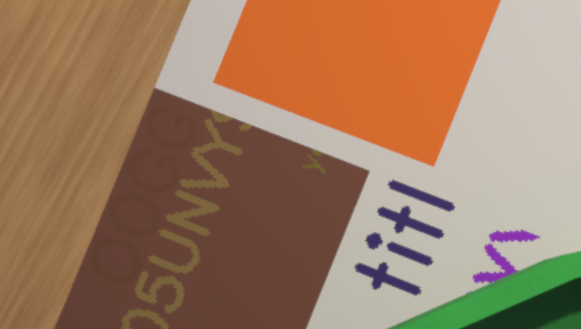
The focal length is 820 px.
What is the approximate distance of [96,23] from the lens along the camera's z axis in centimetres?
26.9

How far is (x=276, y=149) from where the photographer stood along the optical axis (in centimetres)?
25.4

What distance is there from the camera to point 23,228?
0.26 metres

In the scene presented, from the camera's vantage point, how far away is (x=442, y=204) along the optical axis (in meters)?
0.24

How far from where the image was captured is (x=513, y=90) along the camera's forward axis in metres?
0.25

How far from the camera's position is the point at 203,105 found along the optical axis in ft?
0.85

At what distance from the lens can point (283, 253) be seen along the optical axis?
0.25 m

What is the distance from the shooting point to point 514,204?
24.1cm

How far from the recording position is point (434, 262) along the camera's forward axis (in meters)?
0.24
